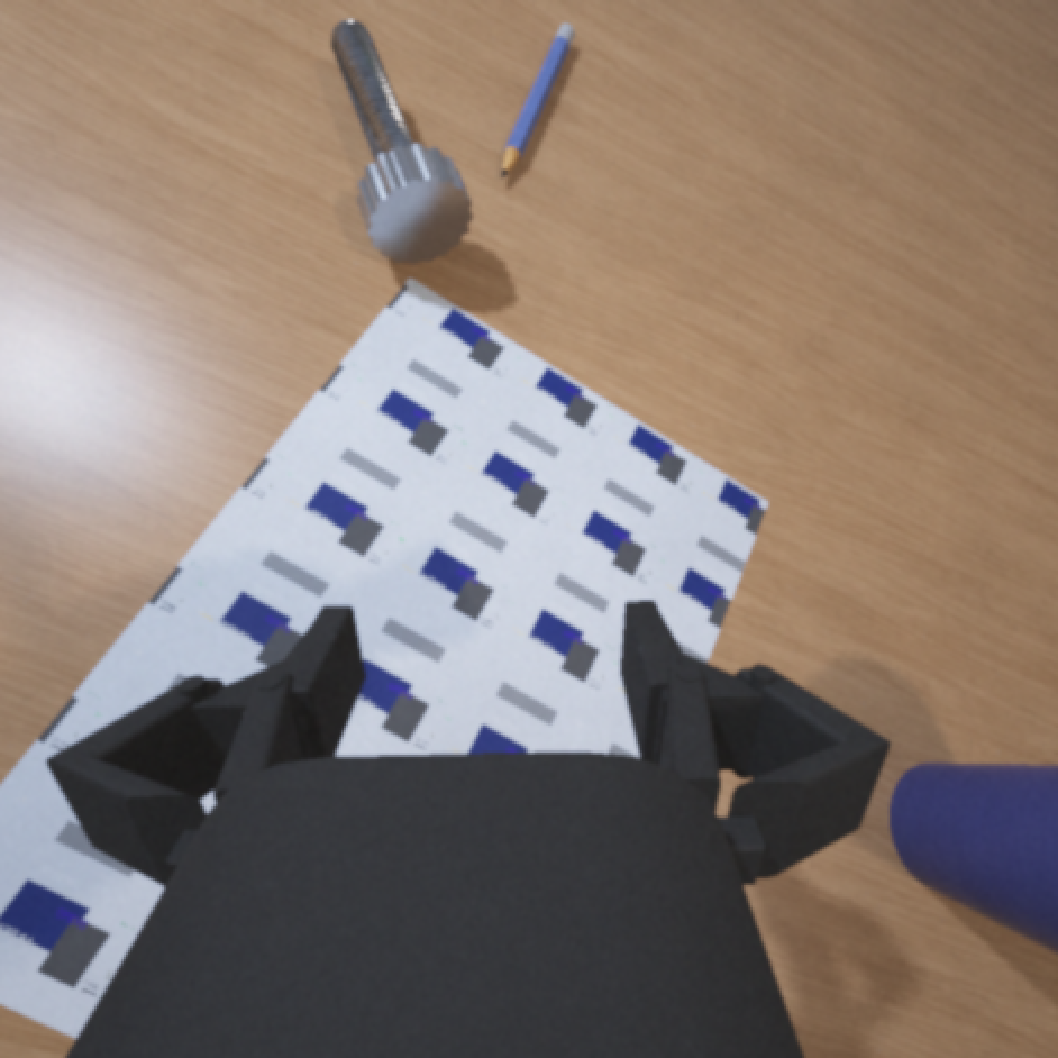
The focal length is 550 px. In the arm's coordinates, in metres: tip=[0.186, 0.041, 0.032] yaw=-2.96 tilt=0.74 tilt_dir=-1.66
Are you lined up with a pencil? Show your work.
Pencil: at (537, 97)
Spot straight below the gripper: (455, 657)
Error right in the image ~ 0.039 m
Error up in the image ~ 0.300 m
Image right, in the arm's axes = (cos(yaw), sin(yaw)) = (cos(-2.96), sin(-2.96)) = (-0.984, -0.181)
Image up, in the arm's axes = (-sin(yaw), cos(yaw)) = (0.181, -0.984)
Move = error right * image right + error up * image up = 0.039 * (-0.984, -0.181) + 0.300 * (0.181, -0.984) = (0.016, -0.302) m
New position = tip + move = (0.186, 0.041) + (0.016, -0.302) = (0.202, -0.261) m
Distance to move = sqrt(0.016**2 + (-0.302)**2) = 0.302 m
Lined up (within 0.02 m)? 0.302 >= 0.02, so no
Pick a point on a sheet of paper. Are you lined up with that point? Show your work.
Sheet of paper: at (450, 589)
Spot straight below the gripper: (455, 657)
Error right in the image ~ -0.003 m
Error up in the image ~ 0.028 m
Image right, in the arm's axes = (cos(yaw), sin(yaw)) = (cos(-2.96), sin(-2.96)) = (-0.984, -0.181)
Image up, in the arm's axes = (-sin(yaw), cos(yaw)) = (0.181, -0.984)
Move = error right * image right + error up * image up = -0.003 * (-0.984, -0.181) + 0.028 * (0.181, -0.984) = (0.008, -0.027) m
New position = tip + move = (0.186, 0.041) + (0.008, -0.027) = (0.194, 0.014) m
Distance to move = sqrt(0.008**2 + (-0.027)**2) = 0.028 m
Lined up (within 0.02 m)? 0.028 >= 0.02, so no
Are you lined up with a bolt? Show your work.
Bolt: at (405, 180)
Spot straight below the gripper: (455, 657)
Error right in the image ~ -0.028 m
Error up in the image ~ 0.187 m
Image right, in the arm's axes = (cos(yaw), sin(yaw)) = (cos(-2.96), sin(-2.96)) = (-0.984, -0.181)
Image up, in the arm's axes = (-sin(yaw), cos(yaw)) = (0.181, -0.984)
Move = error right * image right + error up * image up = -0.028 * (-0.984, -0.181) + 0.187 * (0.181, -0.984) = (0.061, -0.179) m
New position = tip + move = (0.186, 0.041) + (0.061, -0.179) = (0.247, -0.138) m
Distance to move = sqrt(0.061**2 + (-0.179)**2) = 0.189 m
Lined up (within 0.02 m)? 0.189 >= 0.02, so no
